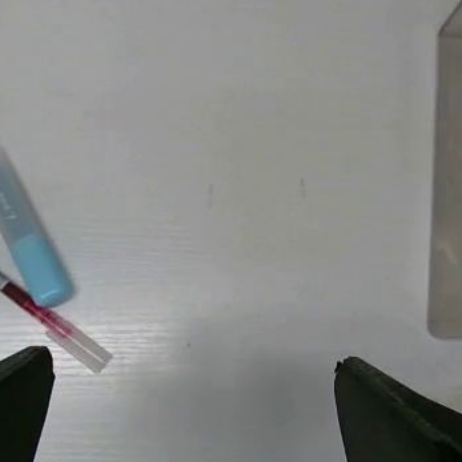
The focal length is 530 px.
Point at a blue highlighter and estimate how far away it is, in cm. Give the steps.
Location: (32, 250)
Endpoints: (2, 232), (36, 215)
Apparent size = √((36 − 2)² + (232 − 215)²) = 38 px
Real size ≈ 2.5 cm
Distance = focal length × real size ÷ apparent size = 530 × 2.5 ÷ 38 = 34.9 cm
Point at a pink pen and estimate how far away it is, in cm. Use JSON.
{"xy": [61, 330], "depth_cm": 34.1}
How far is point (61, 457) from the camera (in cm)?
34.0
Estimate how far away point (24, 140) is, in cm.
35.8
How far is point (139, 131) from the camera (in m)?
0.362
